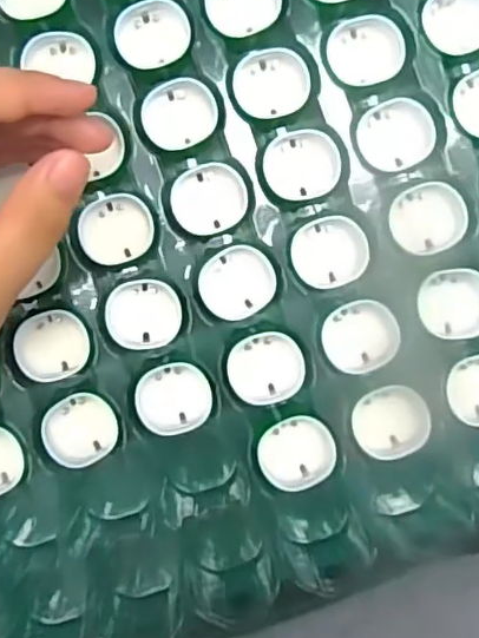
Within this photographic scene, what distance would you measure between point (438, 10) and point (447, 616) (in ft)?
0.743

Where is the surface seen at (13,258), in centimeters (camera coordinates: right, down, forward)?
(-6.7, -1.8, 19.4)

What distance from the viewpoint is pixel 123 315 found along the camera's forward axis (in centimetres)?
28.8

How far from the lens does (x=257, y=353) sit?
293 mm

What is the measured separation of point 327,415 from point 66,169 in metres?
0.146

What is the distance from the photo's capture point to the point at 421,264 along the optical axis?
283 millimetres

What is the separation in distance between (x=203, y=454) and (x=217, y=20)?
7.52 inches

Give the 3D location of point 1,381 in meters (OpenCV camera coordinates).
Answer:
(-0.096, 0.024, 0.271)

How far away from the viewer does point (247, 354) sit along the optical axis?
0.292 m

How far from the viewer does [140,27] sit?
27.5 centimetres

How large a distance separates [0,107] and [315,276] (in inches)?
5.92

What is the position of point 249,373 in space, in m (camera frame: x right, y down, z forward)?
(0.003, 0.021, 0.292)

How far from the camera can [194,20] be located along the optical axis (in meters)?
0.262

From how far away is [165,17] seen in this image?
0.910ft

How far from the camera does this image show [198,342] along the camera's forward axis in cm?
27.5

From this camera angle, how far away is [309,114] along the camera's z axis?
27.6 centimetres
